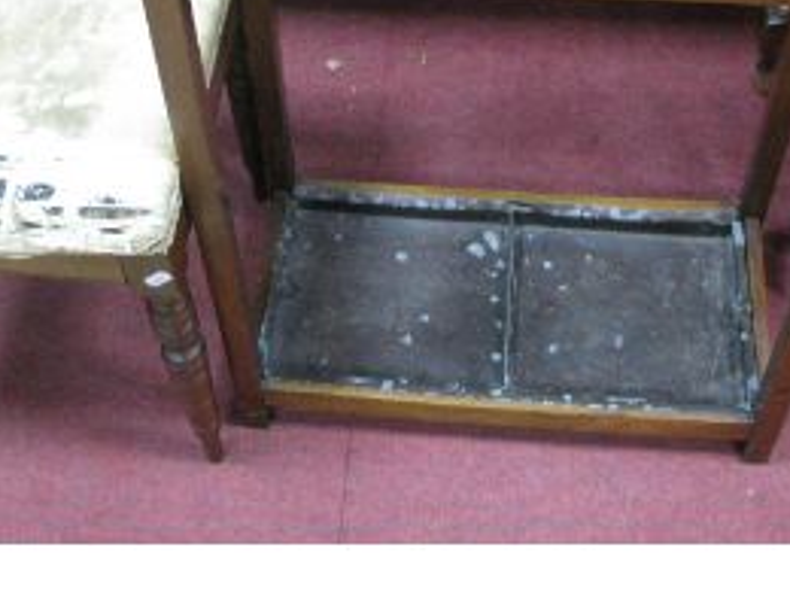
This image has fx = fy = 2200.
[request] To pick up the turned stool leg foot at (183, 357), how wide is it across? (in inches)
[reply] around 1.5 in
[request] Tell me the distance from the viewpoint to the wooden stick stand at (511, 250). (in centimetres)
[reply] around 218.5 cm
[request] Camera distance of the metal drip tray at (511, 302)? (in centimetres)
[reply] around 214.1 cm
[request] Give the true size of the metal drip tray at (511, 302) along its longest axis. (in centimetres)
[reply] around 46.4 cm
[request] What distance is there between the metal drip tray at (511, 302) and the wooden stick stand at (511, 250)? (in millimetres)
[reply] around 63 mm
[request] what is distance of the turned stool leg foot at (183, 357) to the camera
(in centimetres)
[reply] around 195.6 cm
